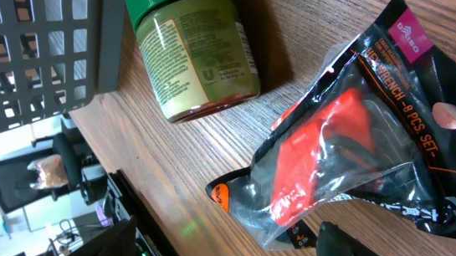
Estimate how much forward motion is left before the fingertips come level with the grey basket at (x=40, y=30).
About 18.2 cm.
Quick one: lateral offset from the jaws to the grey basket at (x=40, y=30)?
Maybe 16.4 cm left.
